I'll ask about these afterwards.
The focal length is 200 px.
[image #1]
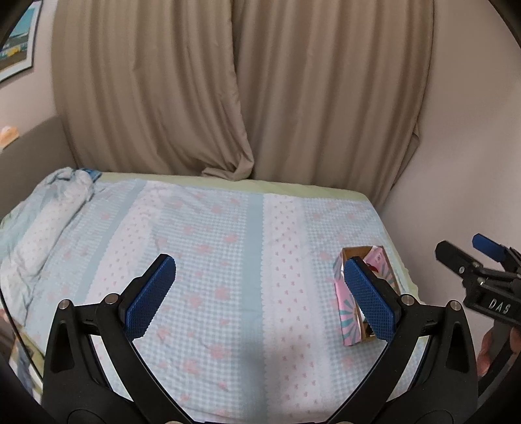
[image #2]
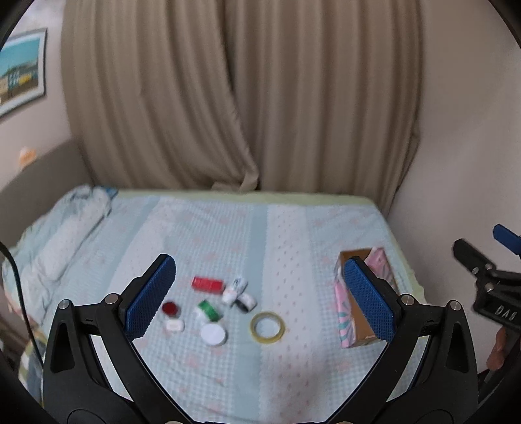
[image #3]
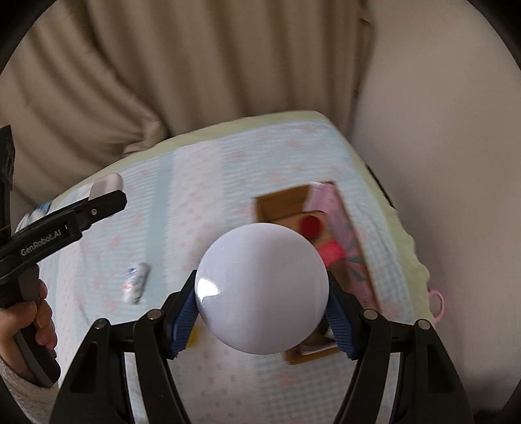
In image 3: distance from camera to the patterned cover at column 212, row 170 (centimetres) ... 57
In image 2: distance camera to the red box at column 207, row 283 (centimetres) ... 60
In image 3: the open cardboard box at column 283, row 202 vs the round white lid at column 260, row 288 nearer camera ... round white lid
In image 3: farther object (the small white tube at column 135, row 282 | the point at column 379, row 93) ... point at column 379, row 93
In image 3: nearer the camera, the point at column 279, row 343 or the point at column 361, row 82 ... point at column 279, row 343
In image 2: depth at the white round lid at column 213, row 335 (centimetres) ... 46
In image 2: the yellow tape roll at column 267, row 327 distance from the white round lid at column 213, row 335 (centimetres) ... 16
